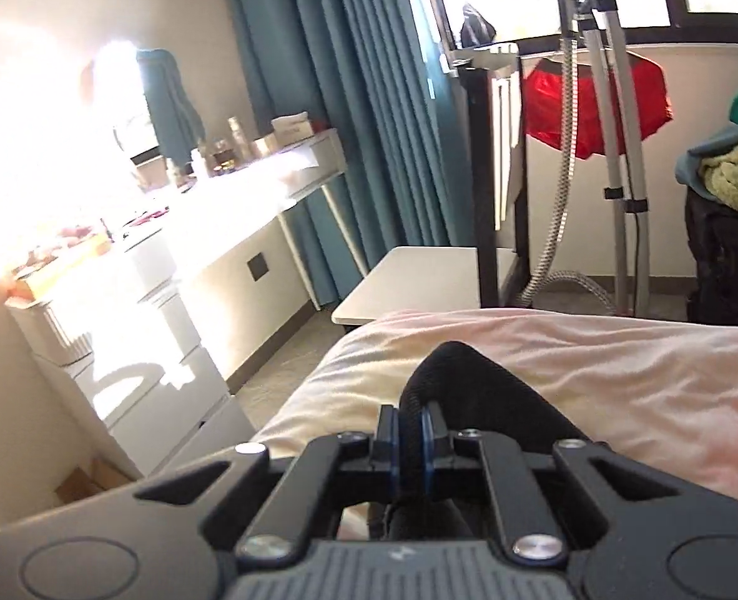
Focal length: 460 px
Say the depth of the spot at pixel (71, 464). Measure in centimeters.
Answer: Roughly 121.7 cm from the viewpoint.
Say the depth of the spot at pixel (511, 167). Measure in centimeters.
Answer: Roughly 95.4 cm from the viewpoint.
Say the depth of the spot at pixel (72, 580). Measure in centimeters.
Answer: Roughly 4.4 cm from the viewpoint.
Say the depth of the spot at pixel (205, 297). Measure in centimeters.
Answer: Roughly 168.9 cm from the viewpoint.
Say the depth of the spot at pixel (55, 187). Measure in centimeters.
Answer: Roughly 116.7 cm from the viewpoint.
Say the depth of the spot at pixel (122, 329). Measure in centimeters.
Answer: Roughly 100.8 cm from the viewpoint.
